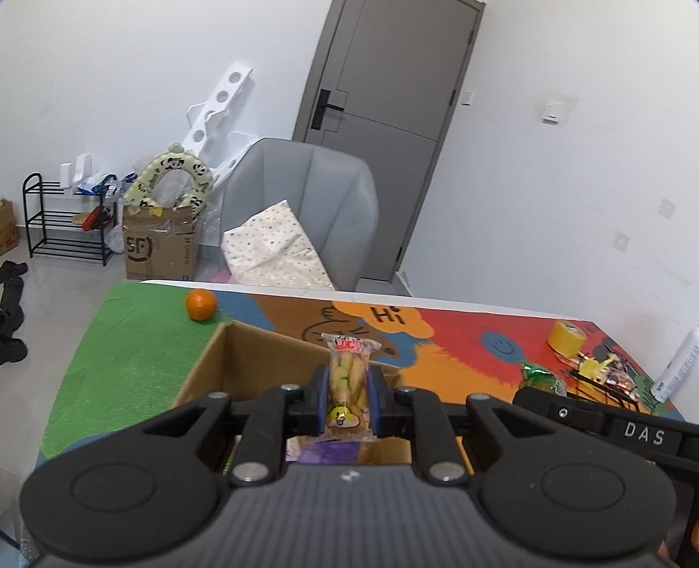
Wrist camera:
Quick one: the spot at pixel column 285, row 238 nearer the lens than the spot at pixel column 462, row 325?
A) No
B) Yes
A
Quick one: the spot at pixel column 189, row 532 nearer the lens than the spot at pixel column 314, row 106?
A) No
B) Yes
B
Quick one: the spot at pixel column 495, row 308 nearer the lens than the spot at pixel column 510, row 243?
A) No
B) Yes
B
